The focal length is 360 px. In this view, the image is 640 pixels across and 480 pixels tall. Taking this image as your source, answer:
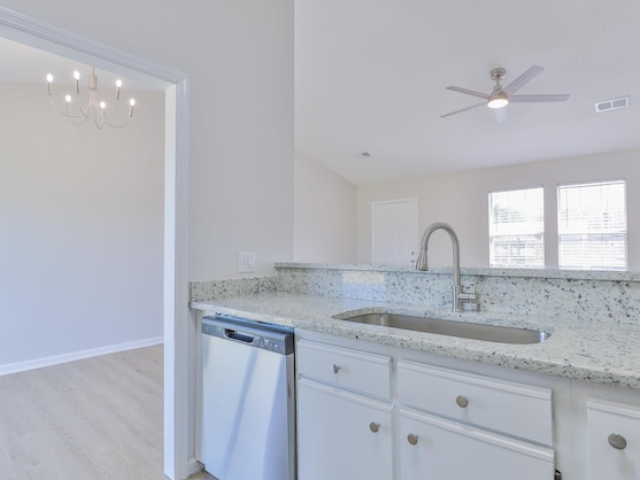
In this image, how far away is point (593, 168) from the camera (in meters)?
5.30

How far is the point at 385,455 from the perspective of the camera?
114 centimetres

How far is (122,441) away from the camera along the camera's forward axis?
2123mm

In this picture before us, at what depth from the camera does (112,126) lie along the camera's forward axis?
4049mm

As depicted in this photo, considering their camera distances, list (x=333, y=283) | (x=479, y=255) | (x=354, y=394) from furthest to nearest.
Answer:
(x=479, y=255)
(x=333, y=283)
(x=354, y=394)

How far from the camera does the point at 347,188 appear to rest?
25.7 ft

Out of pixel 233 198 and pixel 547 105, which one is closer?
pixel 233 198

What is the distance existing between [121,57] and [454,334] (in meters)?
1.87

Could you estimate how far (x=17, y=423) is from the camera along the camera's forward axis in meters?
2.36

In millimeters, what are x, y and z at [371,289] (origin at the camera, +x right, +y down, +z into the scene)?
(266, 257, 1837)

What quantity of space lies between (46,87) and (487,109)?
193 inches

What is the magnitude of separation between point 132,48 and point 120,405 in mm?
2358

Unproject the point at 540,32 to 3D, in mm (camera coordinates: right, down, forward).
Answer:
(1944, -1827, 3142)

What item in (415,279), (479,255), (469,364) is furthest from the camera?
(479,255)

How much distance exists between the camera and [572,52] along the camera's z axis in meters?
3.32

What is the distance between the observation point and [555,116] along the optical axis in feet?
14.3

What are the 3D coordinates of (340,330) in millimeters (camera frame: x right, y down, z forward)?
(71, 308, 1220)

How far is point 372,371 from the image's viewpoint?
1.16m

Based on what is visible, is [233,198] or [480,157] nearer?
[233,198]

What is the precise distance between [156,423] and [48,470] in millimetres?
588

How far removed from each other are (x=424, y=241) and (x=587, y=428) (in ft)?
2.75

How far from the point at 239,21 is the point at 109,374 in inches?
122

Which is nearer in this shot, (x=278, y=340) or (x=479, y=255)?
(x=278, y=340)
